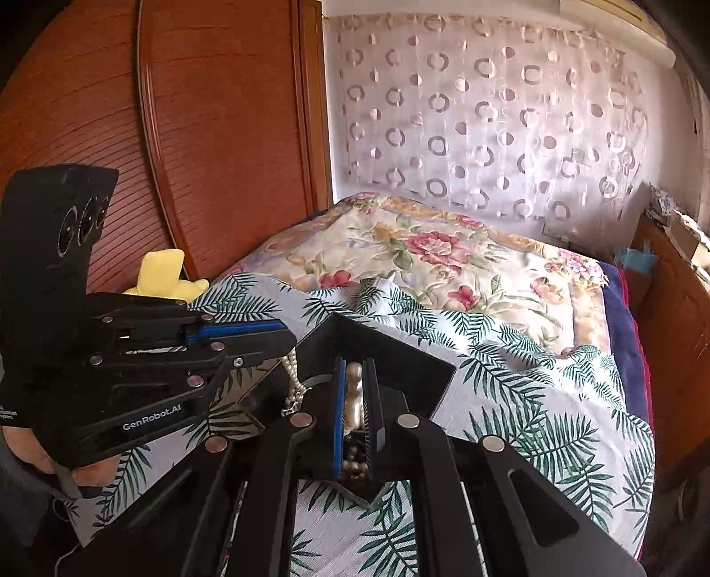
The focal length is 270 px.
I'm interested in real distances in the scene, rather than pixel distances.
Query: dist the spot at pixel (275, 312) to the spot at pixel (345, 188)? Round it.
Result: Looks like 209 cm.
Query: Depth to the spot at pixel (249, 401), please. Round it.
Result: I'd estimate 20 cm.
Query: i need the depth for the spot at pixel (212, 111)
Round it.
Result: I'd estimate 67 cm.
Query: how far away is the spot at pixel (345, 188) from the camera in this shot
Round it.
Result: Roughly 221 cm from the viewpoint.
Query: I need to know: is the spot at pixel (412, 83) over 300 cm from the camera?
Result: no
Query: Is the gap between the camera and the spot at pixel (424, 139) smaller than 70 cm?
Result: no
